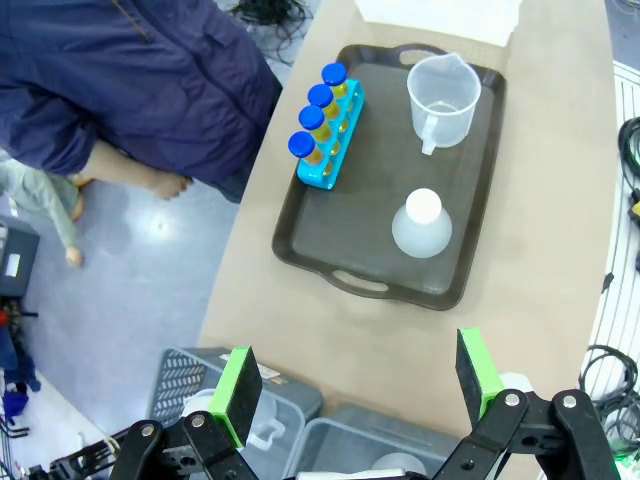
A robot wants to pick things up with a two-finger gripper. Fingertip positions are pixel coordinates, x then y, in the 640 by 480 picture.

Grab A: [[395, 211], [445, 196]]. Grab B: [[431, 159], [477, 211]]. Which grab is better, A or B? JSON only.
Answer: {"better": "A", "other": "misses"}

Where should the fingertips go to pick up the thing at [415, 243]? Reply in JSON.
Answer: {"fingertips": [[392, 223], [455, 213]]}

